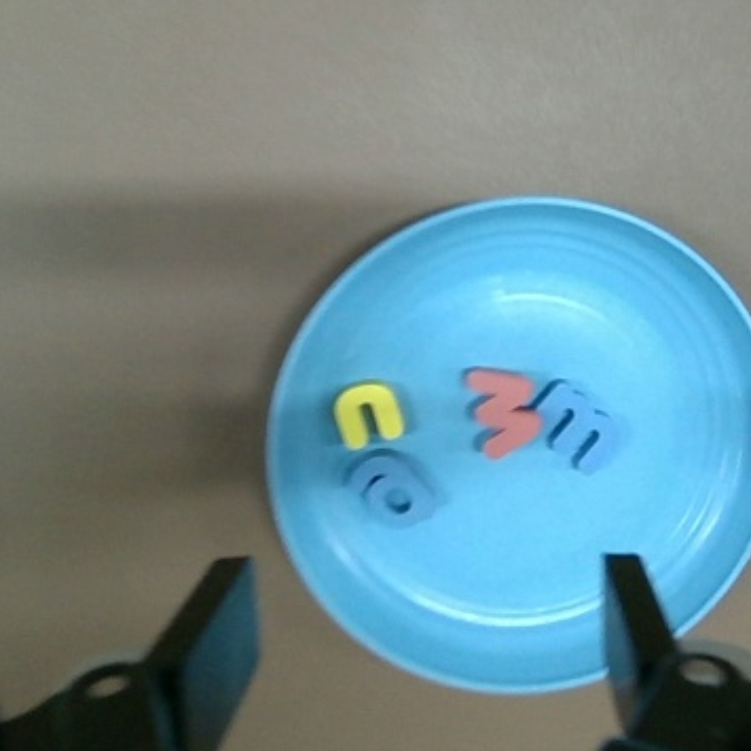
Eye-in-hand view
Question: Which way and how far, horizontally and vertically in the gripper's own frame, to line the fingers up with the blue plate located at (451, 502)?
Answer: 0.001 metres left and 0.048 metres down

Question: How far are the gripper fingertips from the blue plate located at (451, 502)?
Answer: 0.172 metres

